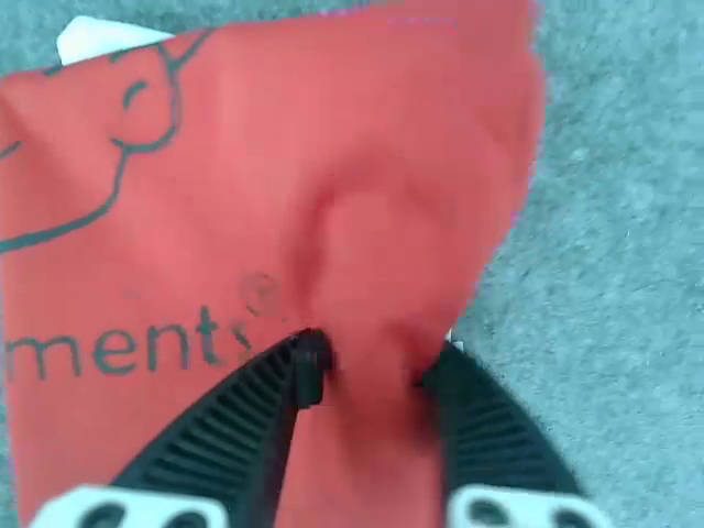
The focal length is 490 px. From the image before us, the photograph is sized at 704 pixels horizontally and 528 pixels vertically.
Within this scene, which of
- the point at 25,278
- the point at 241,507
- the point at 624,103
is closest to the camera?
the point at 241,507

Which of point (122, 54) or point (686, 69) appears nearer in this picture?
point (122, 54)

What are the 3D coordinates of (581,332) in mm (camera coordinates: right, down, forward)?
(102, 32, 232)

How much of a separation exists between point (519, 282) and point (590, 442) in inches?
3.65

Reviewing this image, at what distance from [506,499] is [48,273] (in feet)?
0.427

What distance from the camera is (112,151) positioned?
141mm

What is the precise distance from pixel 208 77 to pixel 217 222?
0.041 metres

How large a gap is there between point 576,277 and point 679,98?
0.311ft

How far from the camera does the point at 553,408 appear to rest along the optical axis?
23.5cm

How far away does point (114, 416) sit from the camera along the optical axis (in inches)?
5.67

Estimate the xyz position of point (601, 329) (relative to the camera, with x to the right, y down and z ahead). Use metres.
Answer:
(0.112, 0.030, 0.234)

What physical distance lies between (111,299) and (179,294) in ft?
0.060

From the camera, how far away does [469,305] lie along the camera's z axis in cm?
21.6

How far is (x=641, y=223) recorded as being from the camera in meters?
0.231

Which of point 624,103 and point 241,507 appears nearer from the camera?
point 241,507

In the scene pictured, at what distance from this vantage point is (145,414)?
14.6 cm

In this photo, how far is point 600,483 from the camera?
24.9 cm

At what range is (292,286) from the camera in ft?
0.490

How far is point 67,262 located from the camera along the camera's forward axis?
0.139 metres

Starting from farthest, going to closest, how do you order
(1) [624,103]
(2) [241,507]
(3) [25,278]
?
(1) [624,103] > (3) [25,278] > (2) [241,507]

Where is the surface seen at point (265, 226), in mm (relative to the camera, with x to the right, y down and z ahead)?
(-29, -11, 147)

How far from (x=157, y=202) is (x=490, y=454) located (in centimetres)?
11.1

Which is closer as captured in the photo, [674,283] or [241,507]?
[241,507]
